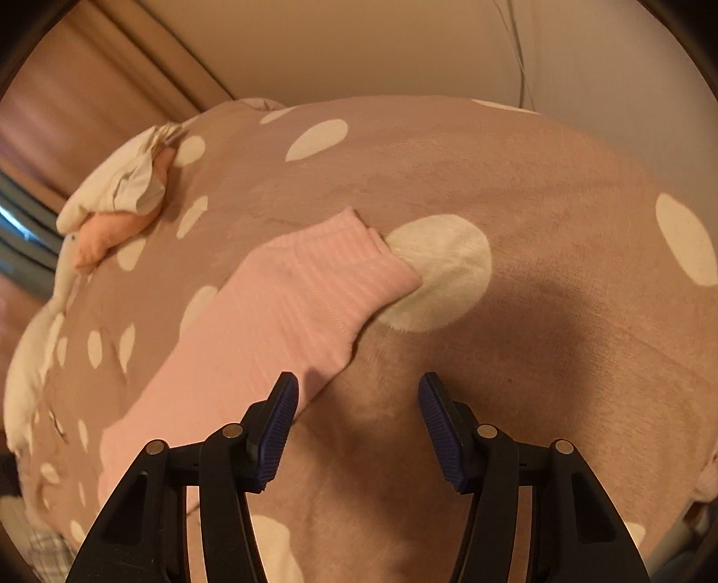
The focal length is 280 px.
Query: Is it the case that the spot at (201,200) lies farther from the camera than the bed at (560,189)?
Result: yes
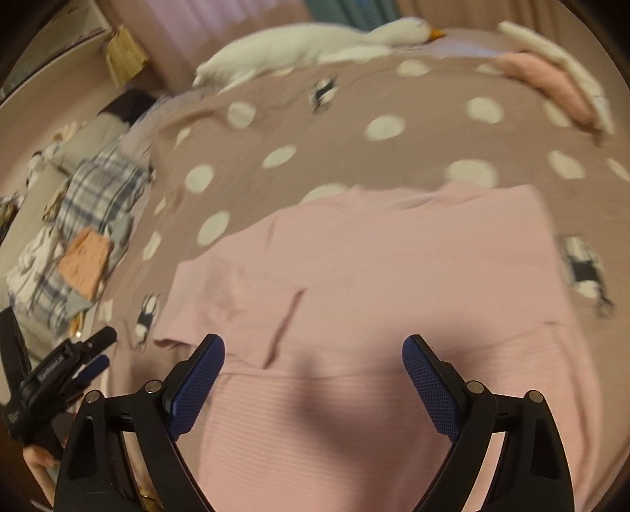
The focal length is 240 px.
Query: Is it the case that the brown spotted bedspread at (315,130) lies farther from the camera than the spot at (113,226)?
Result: no
